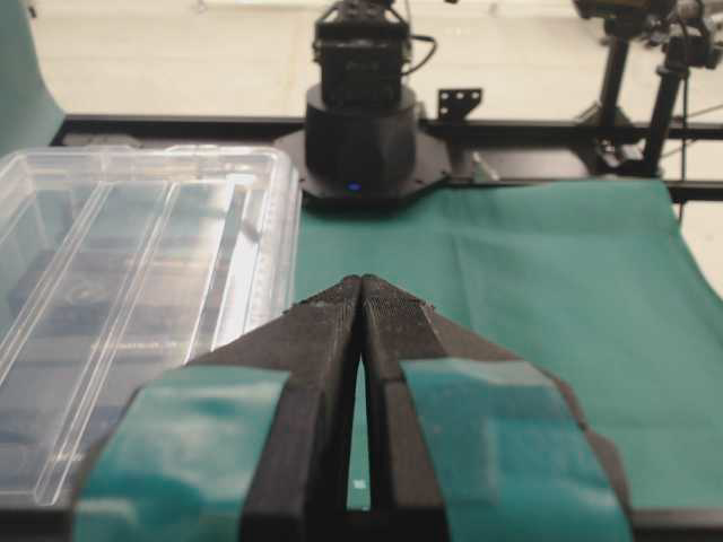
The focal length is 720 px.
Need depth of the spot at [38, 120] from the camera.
31.7 inches
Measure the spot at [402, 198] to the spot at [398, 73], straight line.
5.1 inches
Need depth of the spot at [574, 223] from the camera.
29.5 inches
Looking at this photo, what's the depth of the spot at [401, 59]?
27.5 inches
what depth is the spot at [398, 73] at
27.9 inches
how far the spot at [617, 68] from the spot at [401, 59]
11.7 inches
